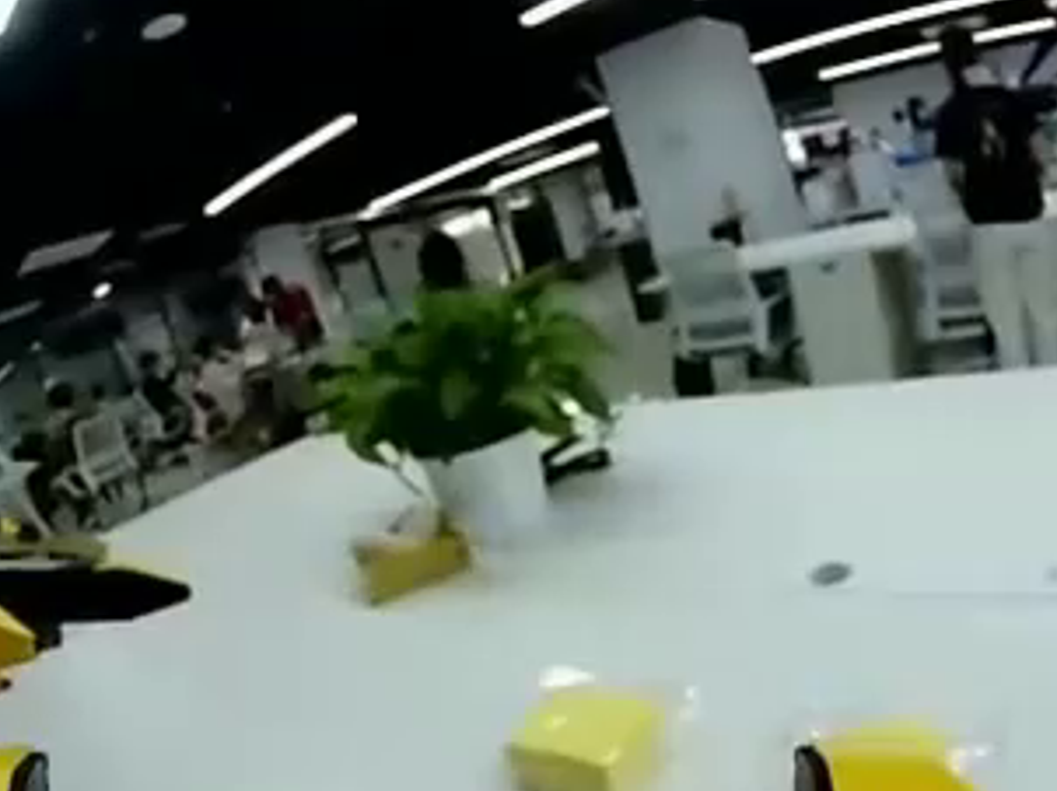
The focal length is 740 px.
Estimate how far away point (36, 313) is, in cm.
572.2
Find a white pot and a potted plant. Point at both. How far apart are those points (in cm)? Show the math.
White pot: at (488, 491), depth ~ 89.5 cm
Potted plant: at (477, 376), depth ~ 85.9 cm
Difference in the image plane ~ 13.8 cm
Depth difference = 89.5 - 85.9 = 3.6 cm
Straight-line distance = sqrt(difference in the image plane**2 + depth difference**2) = sqrt(13.8**2 + 3.6**2) = 14.3 cm
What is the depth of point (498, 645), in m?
0.682
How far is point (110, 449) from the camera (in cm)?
574.8
